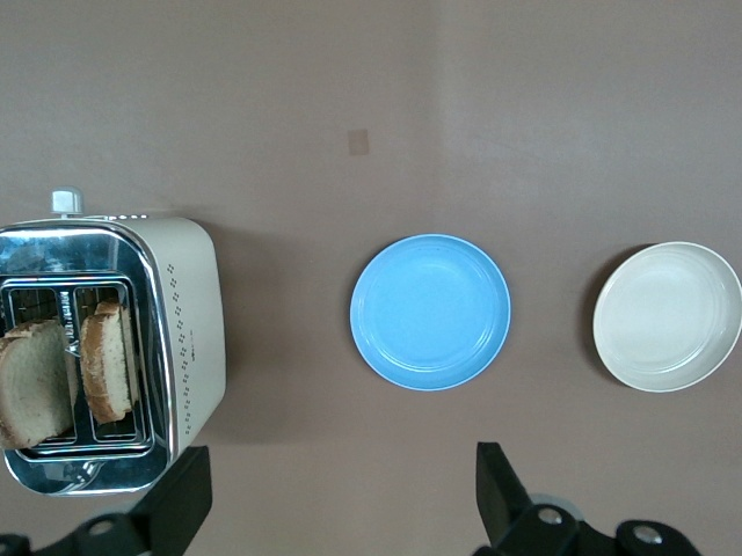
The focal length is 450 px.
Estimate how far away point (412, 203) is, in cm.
55.1
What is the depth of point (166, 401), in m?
0.396
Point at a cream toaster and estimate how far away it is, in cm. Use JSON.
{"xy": [184, 336], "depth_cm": 42.5}
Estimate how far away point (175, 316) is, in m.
0.407
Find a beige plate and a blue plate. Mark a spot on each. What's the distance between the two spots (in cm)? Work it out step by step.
Beige plate: pixel (668, 315), depth ≈ 57.3 cm
Blue plate: pixel (431, 313), depth ≈ 56.7 cm
Difference in the image plane ≈ 30.6 cm
Depth difference = 57.3 - 56.7 = 0.6 cm
Total distance = √(difference in the image plane² + depth difference²) = √(30.6² + 0.6²) = 30.6 cm
